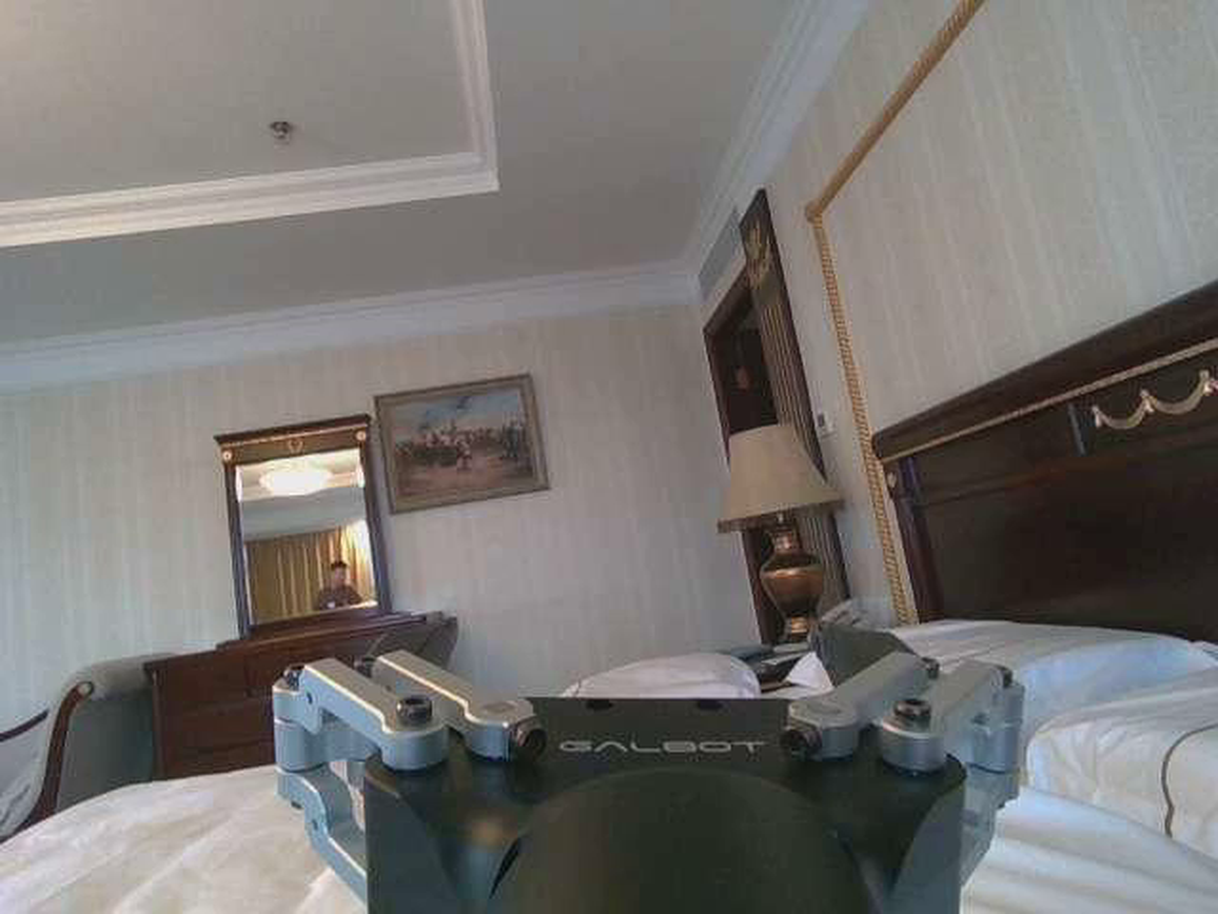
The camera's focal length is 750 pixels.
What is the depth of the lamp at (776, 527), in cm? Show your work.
Real span ≈ 55.2 cm
Edges: (768, 595), (789, 425)
Span in the image = √((789 - 768)² + (595 - 425)²) = 171 px
Depth = focal length · real span / span in the image = 750 · 55.2 / 171 = 242.1 cm
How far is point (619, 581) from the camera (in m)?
3.52
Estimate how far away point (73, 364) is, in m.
3.46
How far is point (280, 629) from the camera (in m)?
3.33
